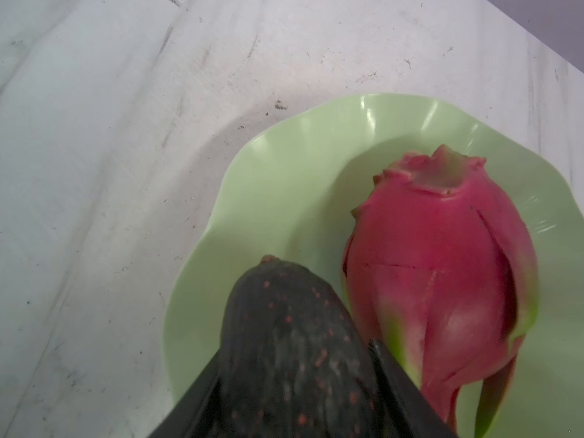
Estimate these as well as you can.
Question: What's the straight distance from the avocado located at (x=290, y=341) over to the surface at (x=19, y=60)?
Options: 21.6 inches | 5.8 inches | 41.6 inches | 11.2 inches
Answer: 11.2 inches

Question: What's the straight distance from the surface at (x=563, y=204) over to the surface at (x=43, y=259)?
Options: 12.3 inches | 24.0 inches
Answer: 12.3 inches

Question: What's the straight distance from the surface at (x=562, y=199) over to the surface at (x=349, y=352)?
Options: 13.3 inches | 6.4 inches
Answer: 6.4 inches

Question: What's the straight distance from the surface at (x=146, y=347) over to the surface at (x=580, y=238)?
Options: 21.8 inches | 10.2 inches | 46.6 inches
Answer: 10.2 inches

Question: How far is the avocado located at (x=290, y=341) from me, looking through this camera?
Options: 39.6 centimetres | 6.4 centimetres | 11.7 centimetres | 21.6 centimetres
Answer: 6.4 centimetres

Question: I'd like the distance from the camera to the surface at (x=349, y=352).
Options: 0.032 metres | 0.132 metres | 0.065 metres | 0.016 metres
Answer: 0.065 metres

